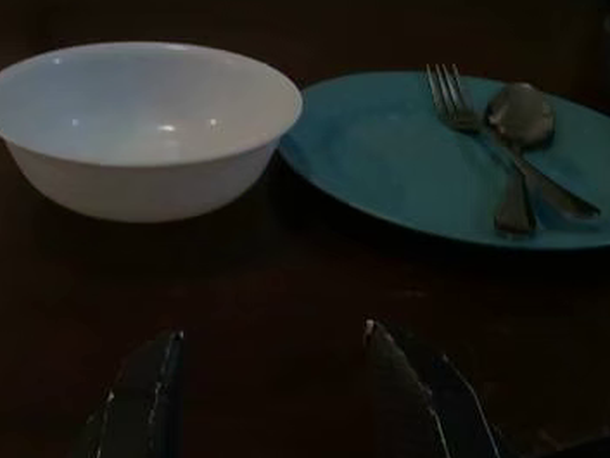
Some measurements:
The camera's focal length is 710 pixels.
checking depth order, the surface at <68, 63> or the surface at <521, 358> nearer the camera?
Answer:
The surface at <521, 358>.
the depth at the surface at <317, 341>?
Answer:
26.6 centimeters.
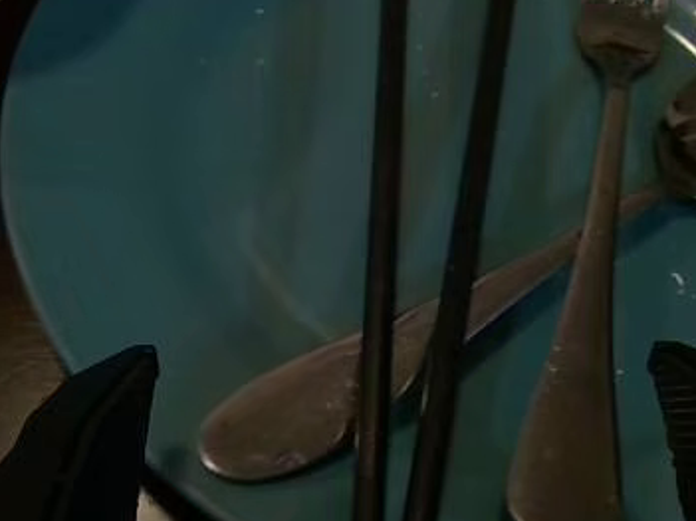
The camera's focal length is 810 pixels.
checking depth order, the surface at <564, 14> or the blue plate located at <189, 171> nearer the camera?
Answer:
The blue plate located at <189, 171>.
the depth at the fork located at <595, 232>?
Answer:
15.7 centimeters.
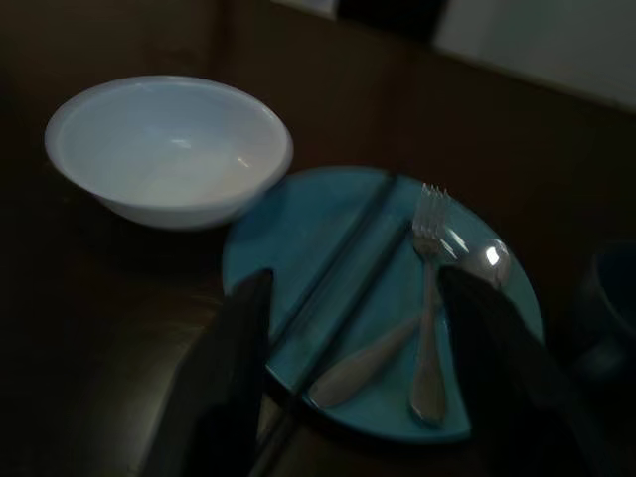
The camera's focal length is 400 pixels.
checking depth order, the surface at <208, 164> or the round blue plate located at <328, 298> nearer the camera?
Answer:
The round blue plate located at <328, 298>.
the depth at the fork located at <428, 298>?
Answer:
25.1 centimeters.
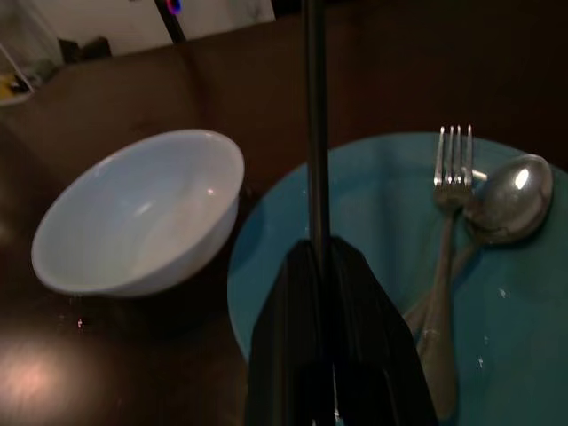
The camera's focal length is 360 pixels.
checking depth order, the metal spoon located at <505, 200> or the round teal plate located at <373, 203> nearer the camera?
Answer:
The metal spoon.
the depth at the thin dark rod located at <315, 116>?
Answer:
10.2 centimeters.
